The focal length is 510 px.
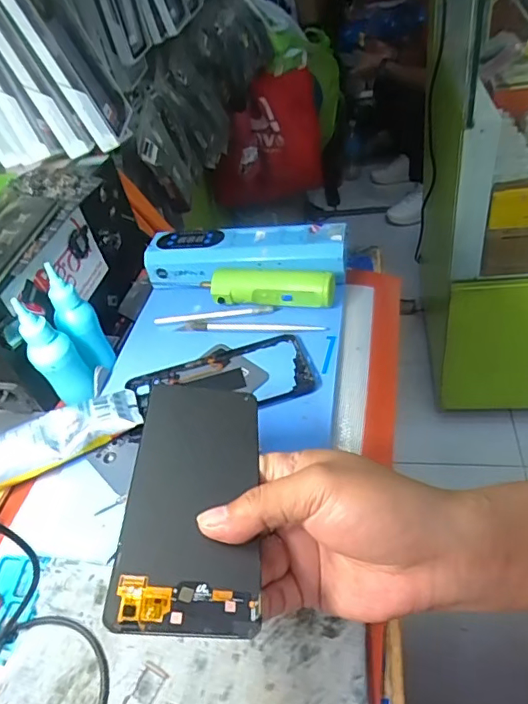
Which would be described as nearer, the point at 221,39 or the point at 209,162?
the point at 209,162

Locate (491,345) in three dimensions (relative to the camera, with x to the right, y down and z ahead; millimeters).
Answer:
(523, -16, 1178)

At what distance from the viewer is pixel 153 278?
0.554 metres

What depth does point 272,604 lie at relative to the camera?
26.5 centimetres

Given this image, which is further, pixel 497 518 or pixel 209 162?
pixel 209 162

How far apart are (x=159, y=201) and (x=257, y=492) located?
0.680m

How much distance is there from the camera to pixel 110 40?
0.811 m

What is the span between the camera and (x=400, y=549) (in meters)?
0.239

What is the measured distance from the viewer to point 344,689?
0.913 ft

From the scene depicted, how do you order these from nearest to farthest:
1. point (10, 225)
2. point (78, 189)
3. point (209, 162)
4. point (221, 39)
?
point (10, 225), point (78, 189), point (209, 162), point (221, 39)

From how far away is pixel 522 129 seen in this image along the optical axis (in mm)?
1106

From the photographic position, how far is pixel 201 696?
289mm

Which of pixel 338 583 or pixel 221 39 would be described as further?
pixel 221 39

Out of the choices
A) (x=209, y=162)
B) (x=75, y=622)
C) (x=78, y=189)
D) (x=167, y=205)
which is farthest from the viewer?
(x=209, y=162)

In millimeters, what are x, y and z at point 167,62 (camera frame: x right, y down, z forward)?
(-179, -538, 953)

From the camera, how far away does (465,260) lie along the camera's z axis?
1151mm

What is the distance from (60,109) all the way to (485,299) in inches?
34.42

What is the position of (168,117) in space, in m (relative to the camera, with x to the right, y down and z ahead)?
(-0.173, -0.425, 0.930)

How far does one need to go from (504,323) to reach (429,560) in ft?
3.286

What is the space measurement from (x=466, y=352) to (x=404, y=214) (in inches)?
41.21

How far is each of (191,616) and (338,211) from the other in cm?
218.0

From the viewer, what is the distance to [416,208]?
2072mm

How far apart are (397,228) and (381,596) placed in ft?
6.618
